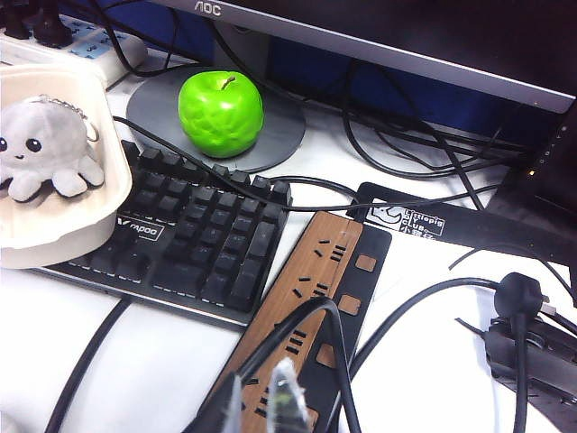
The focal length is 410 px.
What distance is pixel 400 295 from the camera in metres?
0.341

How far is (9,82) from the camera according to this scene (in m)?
0.334

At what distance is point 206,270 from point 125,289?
57mm

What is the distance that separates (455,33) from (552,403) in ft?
0.913

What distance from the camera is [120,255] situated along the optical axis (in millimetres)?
292

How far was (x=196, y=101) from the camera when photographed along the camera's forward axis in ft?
1.195

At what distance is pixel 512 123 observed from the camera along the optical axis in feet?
1.731

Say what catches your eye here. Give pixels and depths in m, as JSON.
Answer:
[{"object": "green apple", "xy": [221, 112], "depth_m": 0.362}, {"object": "wood-faced power strip", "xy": [304, 268], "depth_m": 0.312}]

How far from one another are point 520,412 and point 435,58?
26.7cm

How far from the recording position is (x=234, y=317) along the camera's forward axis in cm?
28.4

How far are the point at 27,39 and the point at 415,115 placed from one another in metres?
0.484

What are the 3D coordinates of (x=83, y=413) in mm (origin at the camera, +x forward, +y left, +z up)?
(250, 128, -121)

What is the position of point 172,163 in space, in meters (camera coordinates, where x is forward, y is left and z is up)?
(0.357, 0.105, 0.045)

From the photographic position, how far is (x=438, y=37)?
0.325 m

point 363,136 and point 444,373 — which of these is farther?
point 363,136

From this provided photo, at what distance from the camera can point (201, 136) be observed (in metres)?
0.376

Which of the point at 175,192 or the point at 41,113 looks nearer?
the point at 41,113

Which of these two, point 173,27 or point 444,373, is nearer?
point 444,373
